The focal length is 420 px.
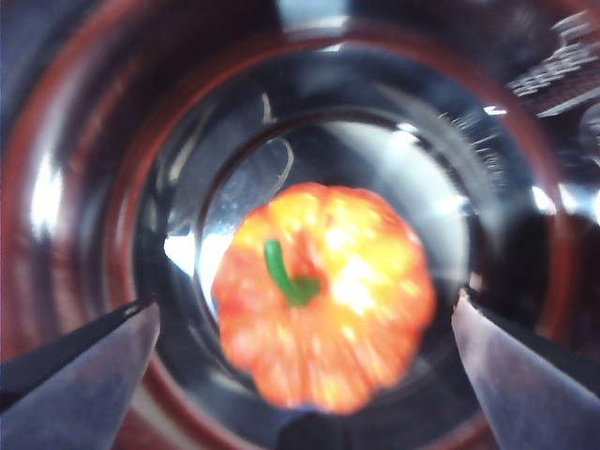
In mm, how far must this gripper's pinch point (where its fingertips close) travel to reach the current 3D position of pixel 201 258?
86

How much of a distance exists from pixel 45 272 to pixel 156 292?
0.046 m

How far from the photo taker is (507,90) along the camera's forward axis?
16.2 centimetres

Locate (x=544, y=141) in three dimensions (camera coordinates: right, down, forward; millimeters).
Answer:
(91, -32, 164)

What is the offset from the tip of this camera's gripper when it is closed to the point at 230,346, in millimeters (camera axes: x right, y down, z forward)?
(-24, 13, 1)

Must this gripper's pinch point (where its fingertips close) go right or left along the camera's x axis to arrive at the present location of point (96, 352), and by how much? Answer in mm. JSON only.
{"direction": "left", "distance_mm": 40}

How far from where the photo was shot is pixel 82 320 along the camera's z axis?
0.152m

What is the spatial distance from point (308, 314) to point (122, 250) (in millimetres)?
85

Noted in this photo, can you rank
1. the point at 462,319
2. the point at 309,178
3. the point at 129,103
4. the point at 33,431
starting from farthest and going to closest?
the point at 309,178, the point at 129,103, the point at 462,319, the point at 33,431

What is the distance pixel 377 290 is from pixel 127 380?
2.85 inches

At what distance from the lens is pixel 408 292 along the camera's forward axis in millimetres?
130

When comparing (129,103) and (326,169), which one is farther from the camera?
(326,169)

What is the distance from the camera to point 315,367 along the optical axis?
0.431 ft

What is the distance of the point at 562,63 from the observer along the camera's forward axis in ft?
0.437

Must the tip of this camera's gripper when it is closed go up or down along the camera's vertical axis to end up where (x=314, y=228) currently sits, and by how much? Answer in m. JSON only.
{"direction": "up", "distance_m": 0.024}

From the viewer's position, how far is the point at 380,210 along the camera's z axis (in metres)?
0.134

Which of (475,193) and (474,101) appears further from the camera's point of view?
(475,193)

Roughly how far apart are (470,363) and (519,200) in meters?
0.104

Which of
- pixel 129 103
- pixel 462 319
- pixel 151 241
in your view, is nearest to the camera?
pixel 462 319

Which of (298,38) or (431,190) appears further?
(431,190)

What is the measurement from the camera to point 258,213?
13.7 cm

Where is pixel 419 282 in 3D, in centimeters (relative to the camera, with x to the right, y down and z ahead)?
(3.5, 1.8, 13.2)

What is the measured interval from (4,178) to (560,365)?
147mm

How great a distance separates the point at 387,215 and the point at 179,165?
97 millimetres

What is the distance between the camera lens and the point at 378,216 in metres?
0.132

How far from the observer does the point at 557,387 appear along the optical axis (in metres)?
0.074

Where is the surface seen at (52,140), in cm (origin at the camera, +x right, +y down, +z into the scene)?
(-8.0, -2.6, 13.3)
